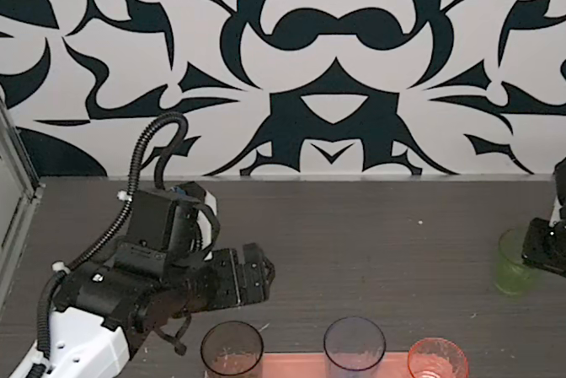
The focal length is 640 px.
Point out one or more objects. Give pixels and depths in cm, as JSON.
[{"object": "tall dark grey glass", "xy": [227, 347], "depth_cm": 86.1}, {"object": "tall blue glass", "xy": [352, 346], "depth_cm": 86.0}]
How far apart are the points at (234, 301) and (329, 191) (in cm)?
59.7
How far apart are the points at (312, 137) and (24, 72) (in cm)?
52.0
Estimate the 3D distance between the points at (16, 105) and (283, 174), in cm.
50.8
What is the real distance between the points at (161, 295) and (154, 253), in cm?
4.4
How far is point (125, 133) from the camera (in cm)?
120.3
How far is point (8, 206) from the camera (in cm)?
127.1
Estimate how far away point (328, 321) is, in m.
0.870
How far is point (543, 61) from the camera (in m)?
1.098
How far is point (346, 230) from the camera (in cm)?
123.7
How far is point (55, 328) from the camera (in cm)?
51.7
